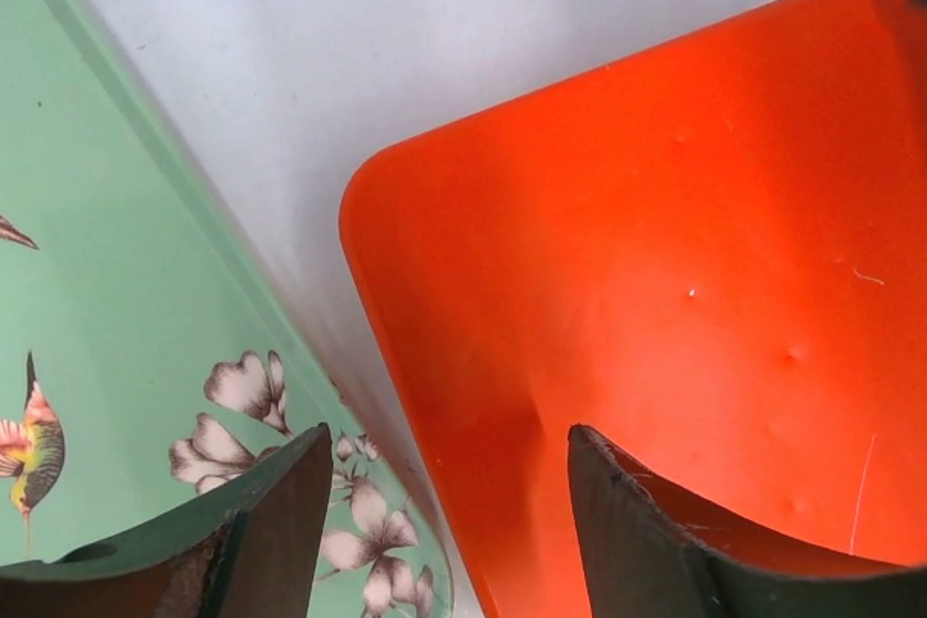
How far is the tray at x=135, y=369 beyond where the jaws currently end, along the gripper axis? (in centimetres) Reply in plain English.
The along-axis distance from the fingertips to the tray at x=135, y=369 works out to 5.8cm.
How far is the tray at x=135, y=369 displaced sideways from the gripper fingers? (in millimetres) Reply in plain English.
The horizontal offset in the image from the tool tip to the tray at x=135, y=369 is 115mm to the left.
